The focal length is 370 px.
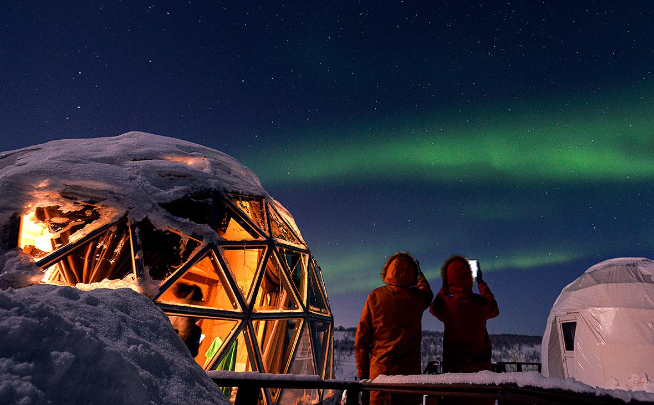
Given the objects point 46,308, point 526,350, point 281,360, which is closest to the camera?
point 46,308

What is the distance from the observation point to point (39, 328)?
40.0 inches

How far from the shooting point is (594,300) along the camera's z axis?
10.1m

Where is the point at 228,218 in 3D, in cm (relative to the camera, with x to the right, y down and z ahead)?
(-167, 28, 621)

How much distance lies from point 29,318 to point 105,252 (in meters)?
4.59

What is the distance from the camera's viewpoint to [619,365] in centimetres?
891

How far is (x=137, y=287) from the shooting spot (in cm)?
468

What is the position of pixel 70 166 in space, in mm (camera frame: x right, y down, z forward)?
(-3719, -527, 5312)

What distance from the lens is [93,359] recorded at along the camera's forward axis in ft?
3.52

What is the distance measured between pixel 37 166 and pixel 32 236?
1022mm

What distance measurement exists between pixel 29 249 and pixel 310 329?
13.7ft

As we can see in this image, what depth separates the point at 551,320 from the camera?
11.1m

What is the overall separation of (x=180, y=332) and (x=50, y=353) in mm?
4123

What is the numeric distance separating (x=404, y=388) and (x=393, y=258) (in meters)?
1.37

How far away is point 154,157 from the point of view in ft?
20.9

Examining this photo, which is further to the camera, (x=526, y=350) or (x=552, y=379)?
(x=526, y=350)

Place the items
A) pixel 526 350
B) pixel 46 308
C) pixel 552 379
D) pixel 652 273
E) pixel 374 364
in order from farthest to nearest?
pixel 526 350 > pixel 652 273 > pixel 374 364 > pixel 552 379 > pixel 46 308

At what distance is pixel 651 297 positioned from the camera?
9.24 meters

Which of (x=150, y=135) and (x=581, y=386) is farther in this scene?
(x=150, y=135)

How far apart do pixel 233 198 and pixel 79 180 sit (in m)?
2.27

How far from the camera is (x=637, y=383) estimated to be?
8.20 meters

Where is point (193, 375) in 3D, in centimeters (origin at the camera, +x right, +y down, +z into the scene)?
(-52, 67, 142)

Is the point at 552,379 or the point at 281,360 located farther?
the point at 281,360
